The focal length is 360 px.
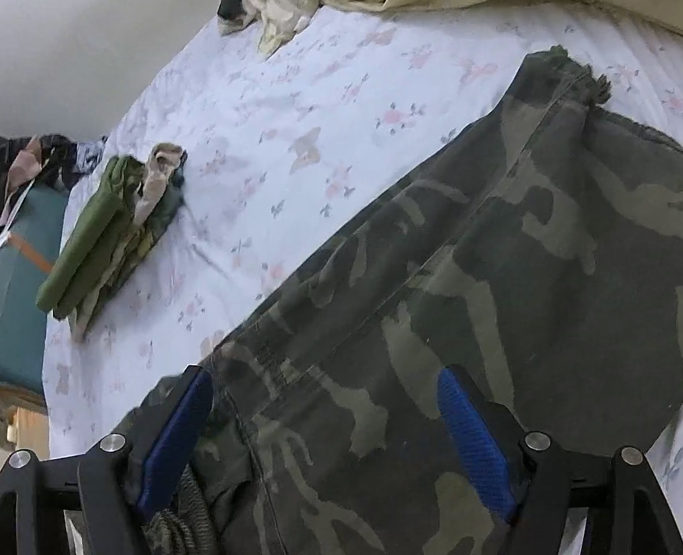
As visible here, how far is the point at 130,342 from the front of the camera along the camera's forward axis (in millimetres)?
441

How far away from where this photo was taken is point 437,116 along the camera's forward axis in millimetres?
304

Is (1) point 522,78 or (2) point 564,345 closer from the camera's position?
(2) point 564,345

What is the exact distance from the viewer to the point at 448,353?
0.688 ft

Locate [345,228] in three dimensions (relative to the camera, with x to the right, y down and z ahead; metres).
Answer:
(0.003, -0.041, 0.299)

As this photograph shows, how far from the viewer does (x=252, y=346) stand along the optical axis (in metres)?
0.296

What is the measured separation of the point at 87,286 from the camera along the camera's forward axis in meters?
0.461

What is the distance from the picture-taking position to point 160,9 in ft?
3.384

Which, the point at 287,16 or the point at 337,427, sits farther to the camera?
the point at 287,16

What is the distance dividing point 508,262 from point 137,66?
5.263 ft

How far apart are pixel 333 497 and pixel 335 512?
0.012 m

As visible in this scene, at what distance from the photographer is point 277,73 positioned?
20.05 inches

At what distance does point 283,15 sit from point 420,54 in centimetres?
41.2

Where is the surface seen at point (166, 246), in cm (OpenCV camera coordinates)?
(-25.6, -4.6, 48.1)

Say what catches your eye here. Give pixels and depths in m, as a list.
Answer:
- flowered bed sheet (338, 82): 0.413 m
- camouflage pants (541, 268): 0.198 m

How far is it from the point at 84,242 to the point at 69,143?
1.019 m

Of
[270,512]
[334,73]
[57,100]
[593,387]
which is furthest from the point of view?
[57,100]

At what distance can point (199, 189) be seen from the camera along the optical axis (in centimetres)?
47.9
